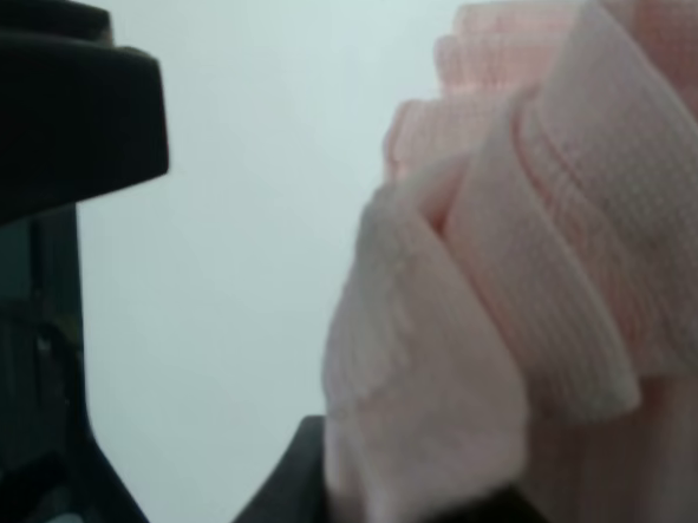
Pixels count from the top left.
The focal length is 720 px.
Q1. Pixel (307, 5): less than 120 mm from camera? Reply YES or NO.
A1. NO

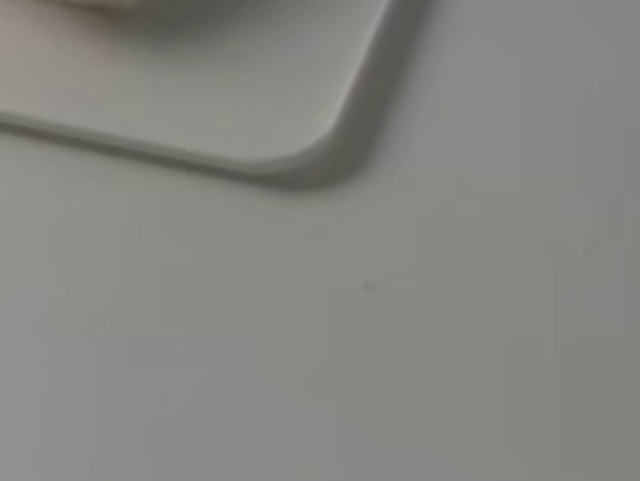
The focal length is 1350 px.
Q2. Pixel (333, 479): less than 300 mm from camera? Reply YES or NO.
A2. NO

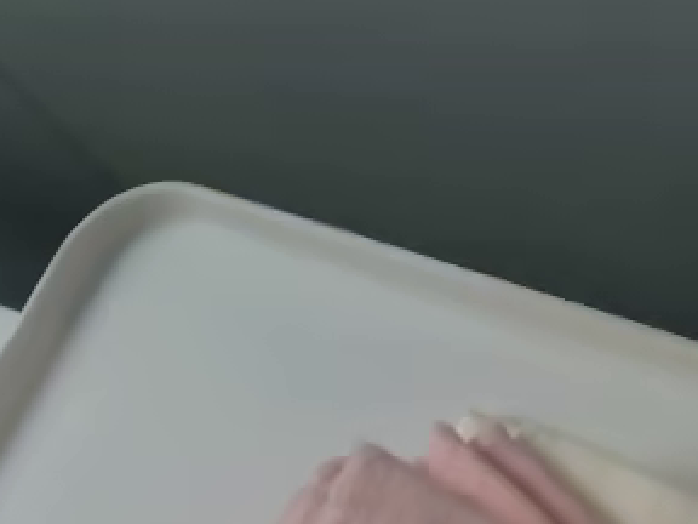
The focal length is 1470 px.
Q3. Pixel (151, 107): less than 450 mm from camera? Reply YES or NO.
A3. NO

